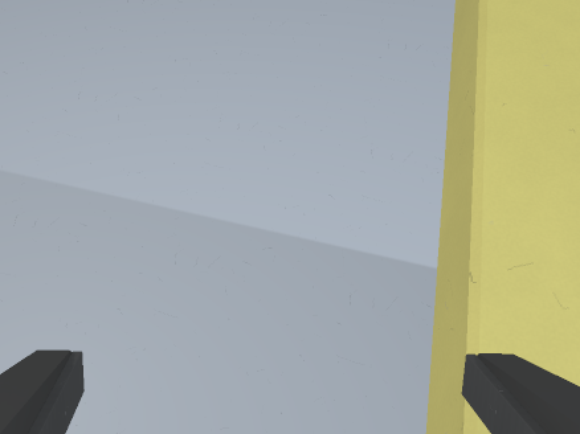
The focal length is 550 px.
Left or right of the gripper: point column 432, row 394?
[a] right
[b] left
[a]
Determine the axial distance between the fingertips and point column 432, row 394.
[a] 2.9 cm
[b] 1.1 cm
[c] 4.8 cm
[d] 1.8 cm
[a]
